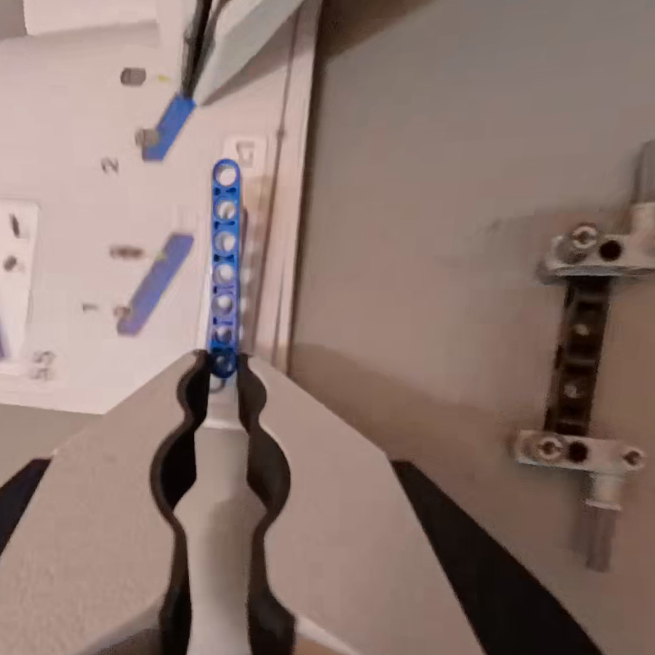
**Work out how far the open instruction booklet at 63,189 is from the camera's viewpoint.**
0.181 metres

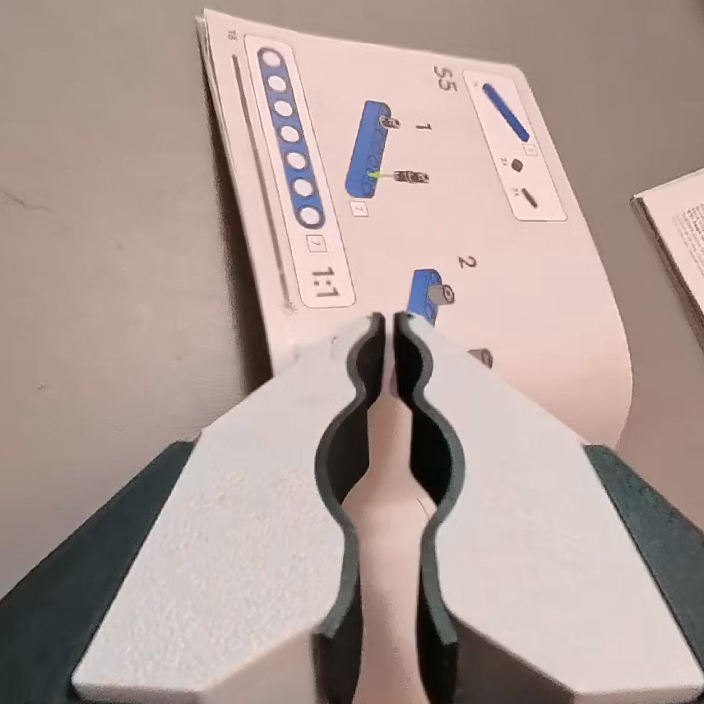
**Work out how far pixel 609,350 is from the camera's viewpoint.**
0.186 metres

